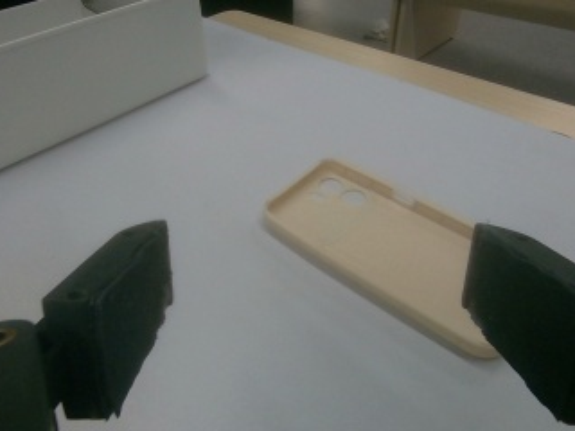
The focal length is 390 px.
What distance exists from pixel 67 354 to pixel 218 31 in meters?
0.54

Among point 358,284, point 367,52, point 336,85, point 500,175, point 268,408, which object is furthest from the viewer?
point 367,52

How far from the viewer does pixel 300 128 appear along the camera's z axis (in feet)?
1.17

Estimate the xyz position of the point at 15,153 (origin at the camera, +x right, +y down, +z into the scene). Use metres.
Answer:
(-0.233, -0.053, 0.328)

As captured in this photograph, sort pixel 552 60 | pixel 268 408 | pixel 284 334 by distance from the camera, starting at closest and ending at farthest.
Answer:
pixel 268 408
pixel 284 334
pixel 552 60

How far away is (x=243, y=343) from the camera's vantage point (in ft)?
0.69

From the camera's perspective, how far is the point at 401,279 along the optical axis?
0.23m

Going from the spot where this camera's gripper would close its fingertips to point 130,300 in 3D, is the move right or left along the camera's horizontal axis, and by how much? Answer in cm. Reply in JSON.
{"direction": "left", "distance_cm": 3.7}

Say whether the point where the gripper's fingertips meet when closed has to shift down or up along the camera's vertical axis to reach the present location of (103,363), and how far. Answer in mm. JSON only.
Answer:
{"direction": "down", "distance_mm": 18}

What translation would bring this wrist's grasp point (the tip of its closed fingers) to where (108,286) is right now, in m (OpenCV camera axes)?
(-0.037, 0.006, -0.047)

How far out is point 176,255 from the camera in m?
0.26

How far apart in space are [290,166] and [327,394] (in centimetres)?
18.1

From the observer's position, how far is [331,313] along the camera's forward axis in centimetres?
22.2

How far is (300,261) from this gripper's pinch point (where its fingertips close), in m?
0.14

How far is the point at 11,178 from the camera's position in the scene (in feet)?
1.06

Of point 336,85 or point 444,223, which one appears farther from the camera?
point 336,85

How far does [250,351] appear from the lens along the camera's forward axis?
0.683ft

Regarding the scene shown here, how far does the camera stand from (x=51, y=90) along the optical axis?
324mm

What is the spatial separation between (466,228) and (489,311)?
17.9 cm

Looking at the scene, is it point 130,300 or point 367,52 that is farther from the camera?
point 367,52

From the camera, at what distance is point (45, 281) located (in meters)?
0.25

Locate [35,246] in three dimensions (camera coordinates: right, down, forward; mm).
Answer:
(-176, 22, 268)

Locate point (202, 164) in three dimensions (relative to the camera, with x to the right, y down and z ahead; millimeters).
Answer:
(-71, -43, 326)

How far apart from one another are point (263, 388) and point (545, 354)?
0.485 feet

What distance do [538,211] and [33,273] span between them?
0.34 metres

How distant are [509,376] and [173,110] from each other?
1.144 feet

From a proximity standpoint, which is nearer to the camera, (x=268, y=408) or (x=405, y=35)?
(x=268, y=408)
